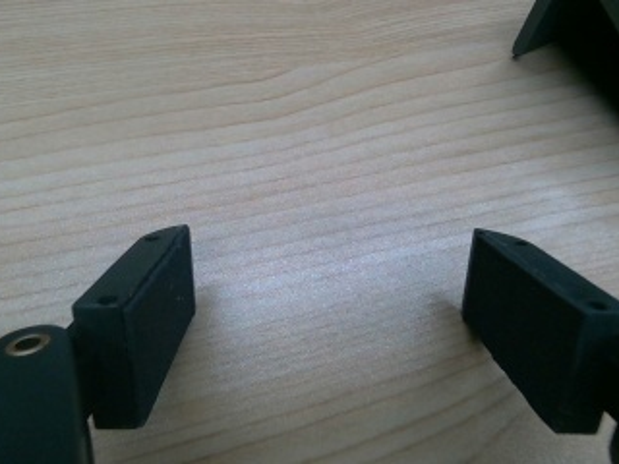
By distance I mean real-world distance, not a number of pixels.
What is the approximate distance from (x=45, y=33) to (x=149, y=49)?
0.04 meters

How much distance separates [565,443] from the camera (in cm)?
9.3

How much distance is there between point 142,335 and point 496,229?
9.9cm

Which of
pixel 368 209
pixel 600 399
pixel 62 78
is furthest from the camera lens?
pixel 62 78

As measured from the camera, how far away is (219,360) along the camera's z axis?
0.329ft

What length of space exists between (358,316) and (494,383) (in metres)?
0.04

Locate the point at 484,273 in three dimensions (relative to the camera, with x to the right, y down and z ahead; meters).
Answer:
(0.035, 0.008, 0.086)

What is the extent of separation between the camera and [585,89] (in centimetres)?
15.1

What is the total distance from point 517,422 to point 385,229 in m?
0.06

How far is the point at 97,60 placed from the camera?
14.8 centimetres

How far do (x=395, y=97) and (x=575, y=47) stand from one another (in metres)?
0.08

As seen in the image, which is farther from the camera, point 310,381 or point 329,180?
point 329,180

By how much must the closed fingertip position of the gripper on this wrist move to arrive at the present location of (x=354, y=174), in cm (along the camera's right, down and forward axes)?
(0.9, -2.5, 1.5)

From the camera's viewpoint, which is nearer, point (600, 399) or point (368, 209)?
point (600, 399)

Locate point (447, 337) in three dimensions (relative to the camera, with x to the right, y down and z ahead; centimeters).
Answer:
(3.4, 2.6, 10.6)

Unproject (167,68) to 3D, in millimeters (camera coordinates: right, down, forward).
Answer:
(-51, -58, 147)

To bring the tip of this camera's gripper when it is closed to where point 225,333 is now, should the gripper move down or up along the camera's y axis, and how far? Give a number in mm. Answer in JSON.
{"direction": "down", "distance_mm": 18}

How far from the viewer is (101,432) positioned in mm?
89

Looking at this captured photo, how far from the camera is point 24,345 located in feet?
0.20

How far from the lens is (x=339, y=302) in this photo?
0.11m

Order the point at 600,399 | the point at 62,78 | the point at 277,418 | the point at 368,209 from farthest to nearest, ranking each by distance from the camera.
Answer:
the point at 62,78, the point at 368,209, the point at 277,418, the point at 600,399

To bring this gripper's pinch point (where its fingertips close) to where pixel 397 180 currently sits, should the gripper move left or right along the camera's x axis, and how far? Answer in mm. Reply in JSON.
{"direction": "right", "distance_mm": 22}

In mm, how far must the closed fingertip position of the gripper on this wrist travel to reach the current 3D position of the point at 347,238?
9

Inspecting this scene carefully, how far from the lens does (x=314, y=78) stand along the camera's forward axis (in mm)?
148

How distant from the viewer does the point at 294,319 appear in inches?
4.18

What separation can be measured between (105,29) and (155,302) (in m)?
0.13

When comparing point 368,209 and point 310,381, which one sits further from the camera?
point 368,209
